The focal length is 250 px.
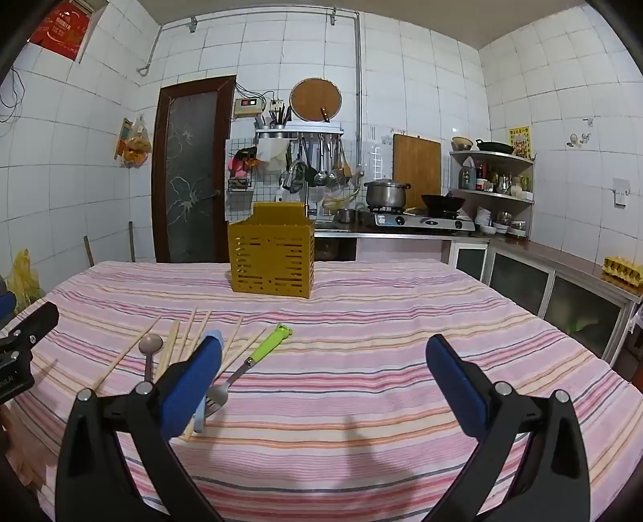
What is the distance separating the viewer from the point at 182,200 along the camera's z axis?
5.298 feet

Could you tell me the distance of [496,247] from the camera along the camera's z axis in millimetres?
1290

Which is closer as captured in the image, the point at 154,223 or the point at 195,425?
the point at 195,425

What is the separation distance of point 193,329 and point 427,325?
0.338m

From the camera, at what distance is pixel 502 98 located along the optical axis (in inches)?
56.43

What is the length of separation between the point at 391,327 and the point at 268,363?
179 mm

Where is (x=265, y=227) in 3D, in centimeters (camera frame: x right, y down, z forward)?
(-10.0, -6.2, 42.3)

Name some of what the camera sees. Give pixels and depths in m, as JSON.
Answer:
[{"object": "pink striped cloth", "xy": [382, 321], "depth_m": 0.353}, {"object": "dark door", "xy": [189, 173], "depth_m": 1.566}, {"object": "stove", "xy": [422, 221], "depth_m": 1.330}, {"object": "green-handled fork", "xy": [257, 357], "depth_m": 0.262}]

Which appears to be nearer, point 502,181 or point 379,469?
point 379,469

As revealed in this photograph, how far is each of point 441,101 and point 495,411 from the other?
2345 millimetres

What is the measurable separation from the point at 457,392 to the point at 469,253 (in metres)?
1.558

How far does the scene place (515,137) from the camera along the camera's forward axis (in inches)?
56.78

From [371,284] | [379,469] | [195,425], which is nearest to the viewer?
[379,469]

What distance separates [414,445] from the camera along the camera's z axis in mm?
147

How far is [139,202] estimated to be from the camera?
154.0 centimetres

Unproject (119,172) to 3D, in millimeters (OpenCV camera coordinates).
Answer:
(-1550, -691, 1313)

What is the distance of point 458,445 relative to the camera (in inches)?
5.43

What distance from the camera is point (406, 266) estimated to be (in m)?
0.613
